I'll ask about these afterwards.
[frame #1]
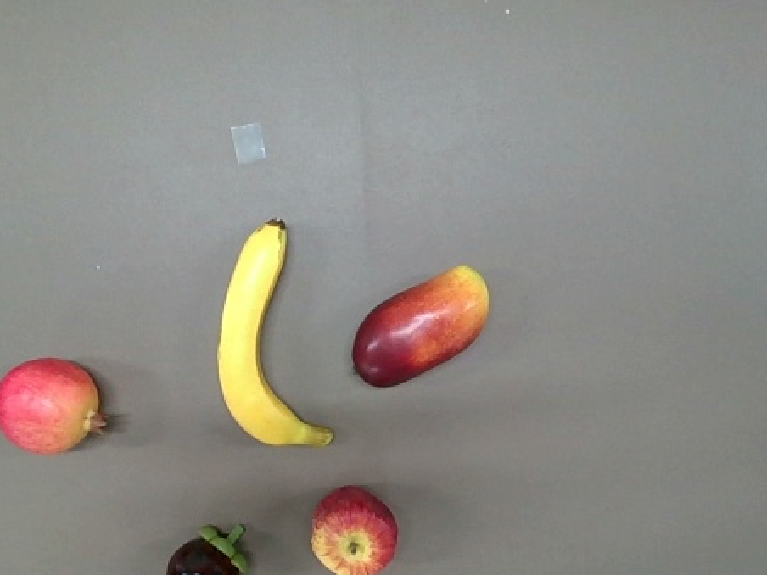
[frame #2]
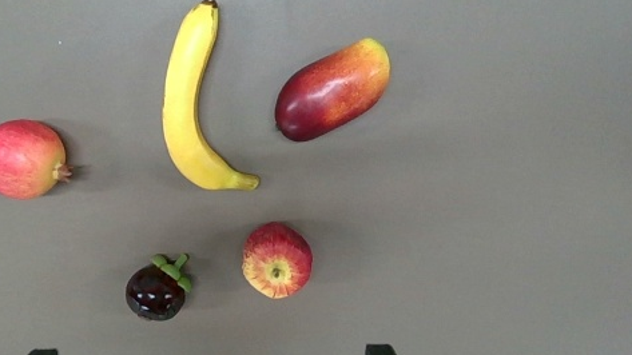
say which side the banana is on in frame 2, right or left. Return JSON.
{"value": "left"}
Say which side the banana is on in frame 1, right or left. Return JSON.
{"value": "left"}
